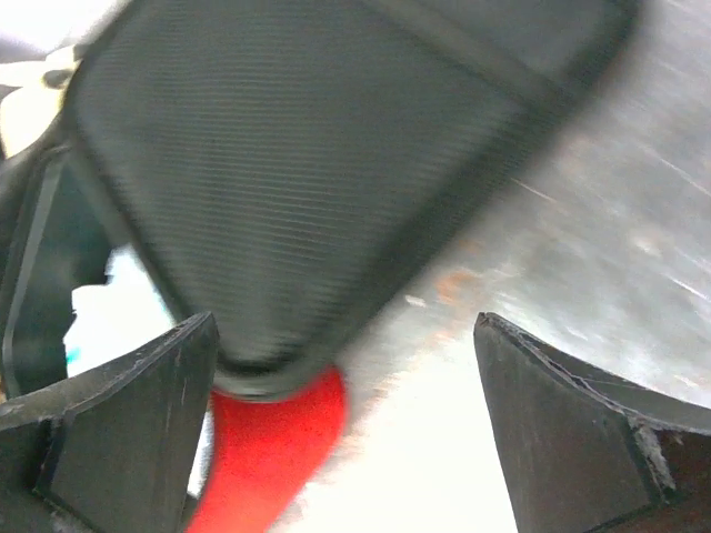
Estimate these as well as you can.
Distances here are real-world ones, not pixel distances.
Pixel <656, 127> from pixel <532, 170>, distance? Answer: approximately 4.6 cm
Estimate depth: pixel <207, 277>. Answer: approximately 21.2 cm
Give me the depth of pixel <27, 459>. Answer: approximately 6.2 cm
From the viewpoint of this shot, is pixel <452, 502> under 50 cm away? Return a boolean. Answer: true
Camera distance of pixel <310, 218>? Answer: approximately 19.9 cm
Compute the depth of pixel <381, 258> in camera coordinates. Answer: approximately 18.8 cm
